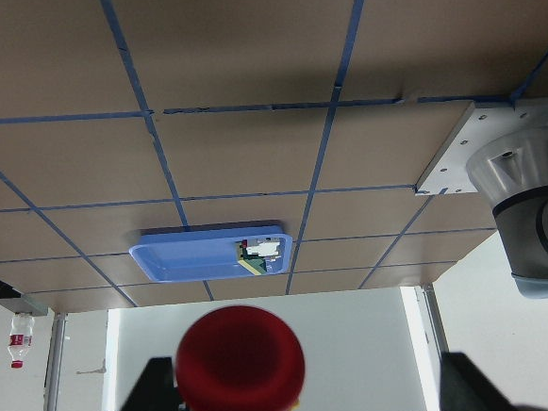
What depth does the camera see point (64, 187) at?
[A] 689 millimetres [B] 1465 millimetres

A

What depth does the camera see point (143, 147) at?
[A] 205 millimetres [B] 614 millimetres [C] 355 millimetres

B

What depth does the camera see point (284, 242) at?
[A] 1586 millimetres [B] 925 millimetres

B

What depth does the camera see point (290, 27) at?
[A] 451 millimetres [B] 877 millimetres

A

